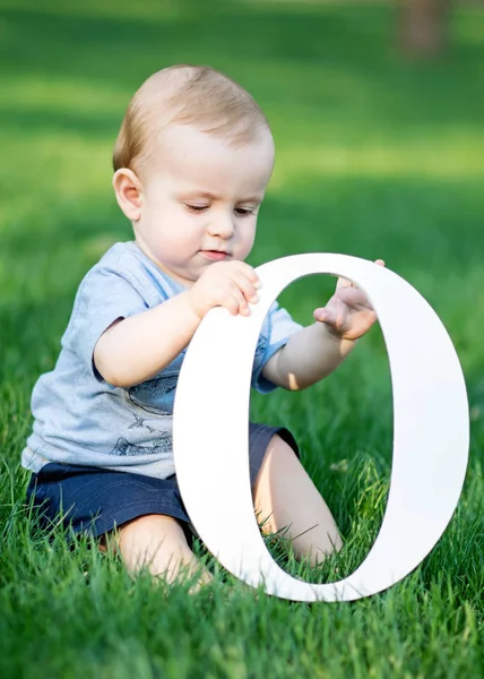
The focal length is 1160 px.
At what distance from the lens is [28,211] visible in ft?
20.7

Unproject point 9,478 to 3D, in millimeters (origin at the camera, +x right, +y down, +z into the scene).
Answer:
(-512, 305, 2561)

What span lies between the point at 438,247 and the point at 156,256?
4260mm

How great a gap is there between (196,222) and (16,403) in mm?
998

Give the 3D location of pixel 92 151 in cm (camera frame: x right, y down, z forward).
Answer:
(-117, -146, 903)

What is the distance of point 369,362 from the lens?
4266mm

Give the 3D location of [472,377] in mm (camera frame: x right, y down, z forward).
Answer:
(853, 140, 4305)

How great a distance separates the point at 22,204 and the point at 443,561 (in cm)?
458

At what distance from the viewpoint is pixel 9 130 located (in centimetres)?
955

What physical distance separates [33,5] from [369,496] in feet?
65.0

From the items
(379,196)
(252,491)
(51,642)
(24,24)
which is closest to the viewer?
(51,642)

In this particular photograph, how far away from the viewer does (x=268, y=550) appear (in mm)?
2285

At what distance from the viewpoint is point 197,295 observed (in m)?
2.18

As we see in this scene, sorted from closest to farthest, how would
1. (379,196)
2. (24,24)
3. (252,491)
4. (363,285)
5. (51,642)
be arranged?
1. (51,642)
2. (363,285)
3. (252,491)
4. (379,196)
5. (24,24)

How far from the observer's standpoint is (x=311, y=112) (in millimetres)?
13234

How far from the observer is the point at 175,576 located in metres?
2.15

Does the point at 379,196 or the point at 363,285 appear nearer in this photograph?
the point at 363,285

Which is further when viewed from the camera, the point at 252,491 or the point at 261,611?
the point at 252,491

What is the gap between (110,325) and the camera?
7.70ft

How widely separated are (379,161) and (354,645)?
8.34 meters

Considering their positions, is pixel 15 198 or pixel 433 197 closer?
pixel 15 198

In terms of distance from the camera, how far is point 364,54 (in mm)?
19125

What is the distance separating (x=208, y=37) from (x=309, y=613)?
18.4 metres
